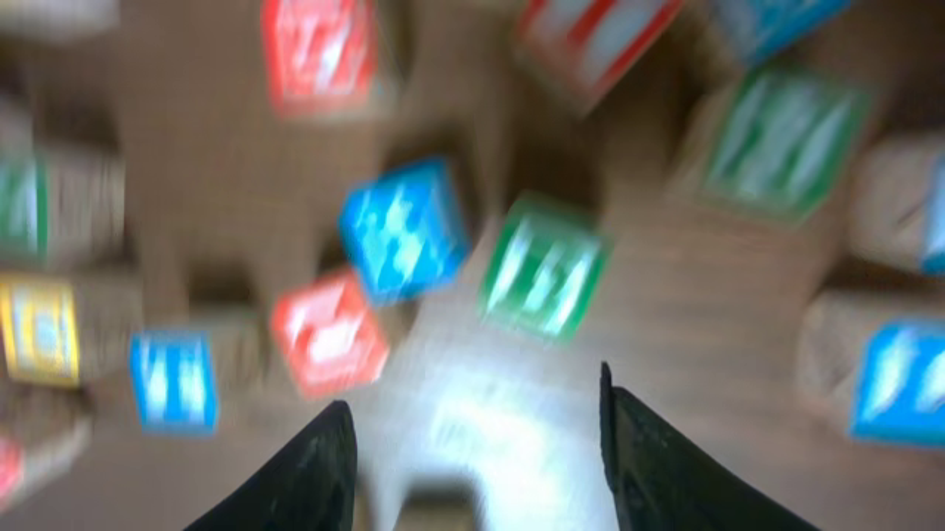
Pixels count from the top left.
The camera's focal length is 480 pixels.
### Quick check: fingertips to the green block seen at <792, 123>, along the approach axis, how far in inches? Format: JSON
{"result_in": 1.9}

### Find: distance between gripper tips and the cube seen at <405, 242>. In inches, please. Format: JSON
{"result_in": 2.4}

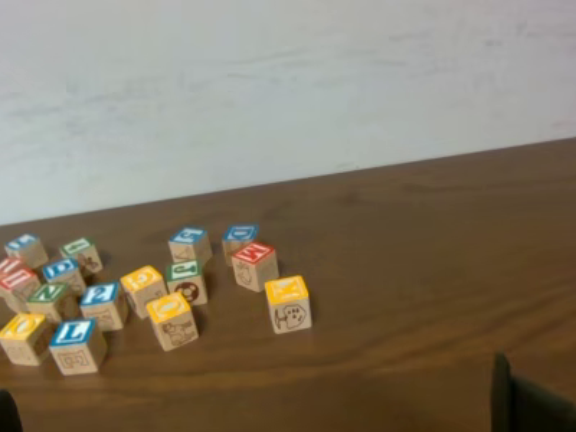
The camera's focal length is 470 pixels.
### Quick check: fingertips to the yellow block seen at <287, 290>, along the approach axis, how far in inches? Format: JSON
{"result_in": 9.6}

